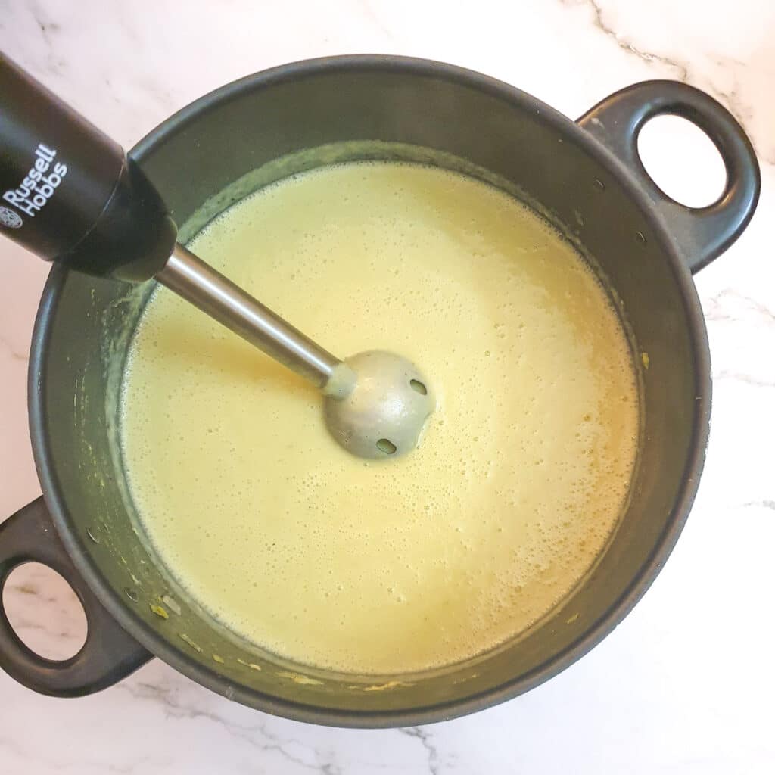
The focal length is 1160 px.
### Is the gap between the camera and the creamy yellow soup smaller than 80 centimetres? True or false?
True

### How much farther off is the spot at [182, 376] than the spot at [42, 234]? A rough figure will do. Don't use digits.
Twenty centimetres

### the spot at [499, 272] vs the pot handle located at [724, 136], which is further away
The spot at [499, 272]

